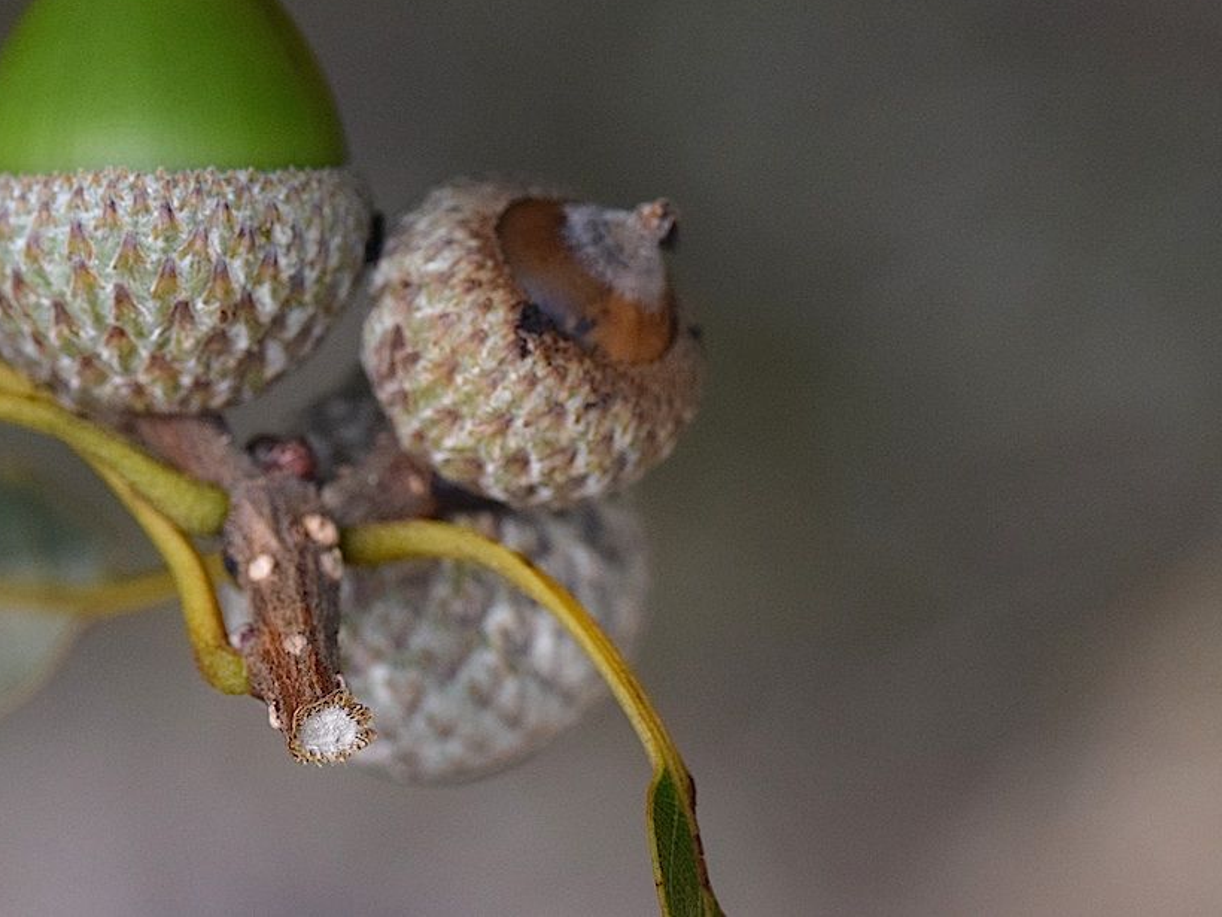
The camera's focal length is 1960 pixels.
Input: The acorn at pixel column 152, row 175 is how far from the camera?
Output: 0.070 m
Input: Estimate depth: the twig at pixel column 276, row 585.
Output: 0.070 m
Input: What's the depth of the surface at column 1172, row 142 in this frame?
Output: 0.098 m
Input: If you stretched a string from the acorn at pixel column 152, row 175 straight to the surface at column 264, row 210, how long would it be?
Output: 0.004 m
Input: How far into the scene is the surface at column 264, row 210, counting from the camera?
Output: 0.071 m
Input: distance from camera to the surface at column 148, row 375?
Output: 0.073 m
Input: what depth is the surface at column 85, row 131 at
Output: 0.070 m
